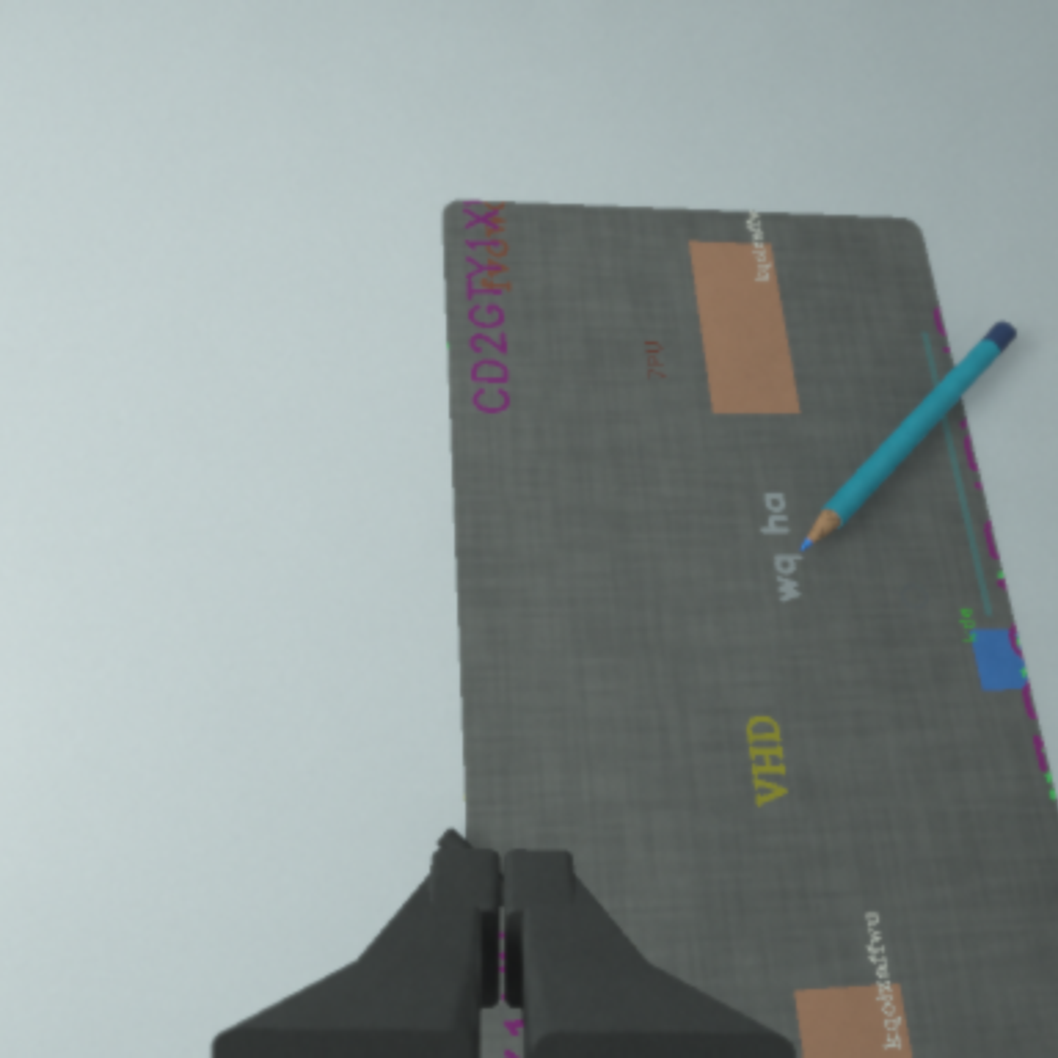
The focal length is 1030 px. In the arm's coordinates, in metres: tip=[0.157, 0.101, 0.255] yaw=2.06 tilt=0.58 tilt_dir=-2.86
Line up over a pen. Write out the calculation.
Pen: at (910, 431)
Going straight down, the gripper lands at: (419, 909)
Error right in the picture ≈ 0.180 m
Error up in the picture ≈ 0.173 m
Picture right, in the arm's axes = (cos(yaw), sin(yaw)) = (cos(2.06), sin(2.06)) = (-0.470, 0.883)
Picture up, in the arm's axes = (-sin(yaw), cos(yaw)) = (-0.883, -0.470)
Move = error right × picture right + error up × picture up = 0.180 × (-0.470, 0.883) + 0.173 × (-0.883, -0.470) = (-0.237, 0.078) m
Target = tip + move = (0.157, 0.101) + (-0.237, 0.078) = (-0.080, 0.179) m
Length of the move = √((-0.237)² + 0.078²) = 0.250 m
Lined up already (within 0.02 m)? 0.250 ≥ 0.02, so no
